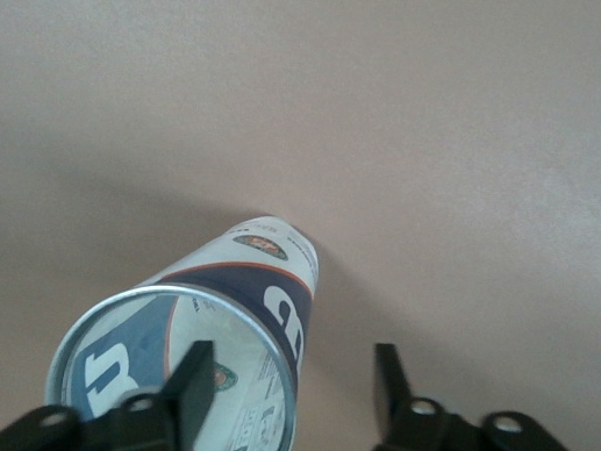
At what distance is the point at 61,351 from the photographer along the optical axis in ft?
0.483

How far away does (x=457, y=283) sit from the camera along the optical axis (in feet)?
1.086

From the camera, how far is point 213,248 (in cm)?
20.3

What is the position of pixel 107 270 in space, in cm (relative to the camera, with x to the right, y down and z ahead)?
(-14.6, 3.4, 35.0)

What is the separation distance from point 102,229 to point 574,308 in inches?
14.13

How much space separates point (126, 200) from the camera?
0.342 m

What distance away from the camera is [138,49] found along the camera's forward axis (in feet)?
1.077

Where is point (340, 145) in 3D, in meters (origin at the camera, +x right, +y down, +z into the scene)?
(0.029, -0.058, 0.326)

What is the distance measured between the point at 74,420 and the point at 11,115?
12.06 inches

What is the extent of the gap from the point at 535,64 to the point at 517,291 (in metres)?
0.165

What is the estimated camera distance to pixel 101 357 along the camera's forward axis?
0.171m

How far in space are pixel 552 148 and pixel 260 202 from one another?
21.6cm

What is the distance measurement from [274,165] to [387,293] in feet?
0.415

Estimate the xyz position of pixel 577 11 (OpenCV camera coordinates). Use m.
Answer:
(0.195, -0.151, 0.301)

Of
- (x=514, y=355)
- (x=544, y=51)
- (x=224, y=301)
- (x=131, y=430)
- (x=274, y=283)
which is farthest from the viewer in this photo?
(x=514, y=355)

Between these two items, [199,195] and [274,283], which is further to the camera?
[199,195]

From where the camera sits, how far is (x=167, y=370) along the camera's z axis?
20.5cm

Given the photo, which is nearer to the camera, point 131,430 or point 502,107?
point 131,430

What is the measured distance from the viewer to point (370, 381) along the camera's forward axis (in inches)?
13.58

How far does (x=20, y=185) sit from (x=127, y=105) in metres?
0.103

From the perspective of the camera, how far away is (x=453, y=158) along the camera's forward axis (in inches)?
12.62

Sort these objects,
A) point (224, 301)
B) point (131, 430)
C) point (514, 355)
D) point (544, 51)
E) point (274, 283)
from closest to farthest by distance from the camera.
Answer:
point (131, 430) < point (224, 301) < point (274, 283) < point (544, 51) < point (514, 355)
